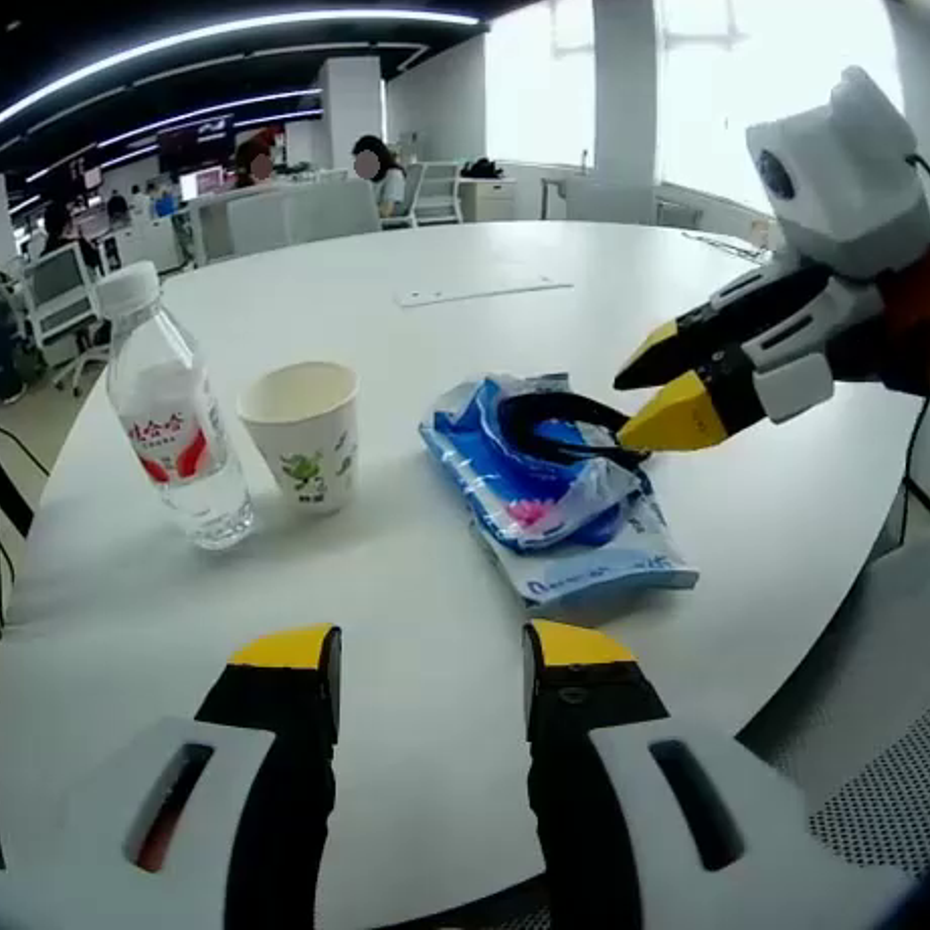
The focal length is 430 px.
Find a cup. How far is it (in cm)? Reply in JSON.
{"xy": [280, 423], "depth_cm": 21.6}
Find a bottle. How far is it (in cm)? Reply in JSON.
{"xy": [158, 383], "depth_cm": 17.8}
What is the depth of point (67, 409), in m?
1.918
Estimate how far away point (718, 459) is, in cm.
30.0
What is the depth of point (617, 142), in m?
2.347
